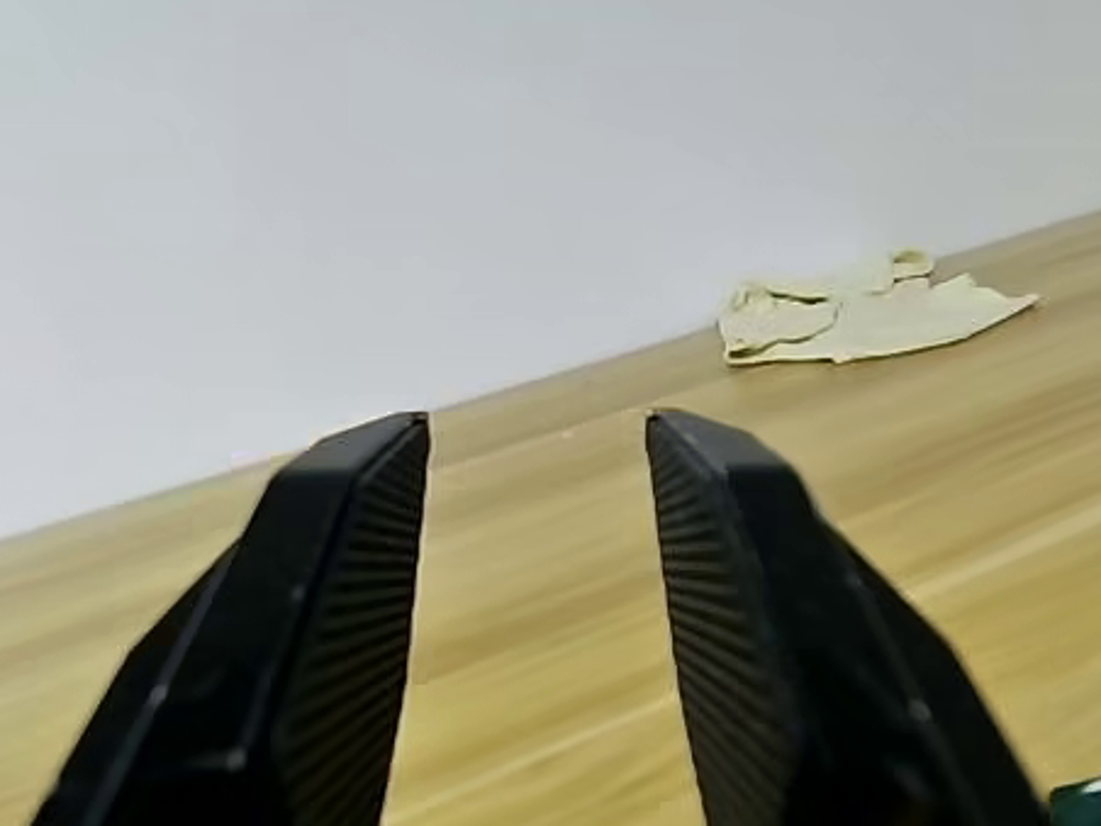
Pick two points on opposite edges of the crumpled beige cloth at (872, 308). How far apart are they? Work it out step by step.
Actual size ≈ 21.6 cm
Edges: (722, 340), (984, 286)
Size in the image = sqrt((984 - 722)^2 + (340 - 286)^2) = 268 px
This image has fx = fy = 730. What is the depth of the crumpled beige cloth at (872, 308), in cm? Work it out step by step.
Distance = focal length * actual size / size in the image = 730 * 21.6 / 268 = 58.8 cm
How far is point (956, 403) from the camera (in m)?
0.437
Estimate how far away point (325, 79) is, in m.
0.550
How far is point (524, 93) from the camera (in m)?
0.586
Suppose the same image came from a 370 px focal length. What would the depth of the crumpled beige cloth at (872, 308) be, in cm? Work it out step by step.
Distance = focal length * actual size / size in the image = 370 * 21.6 / 268 = 29.8 cm
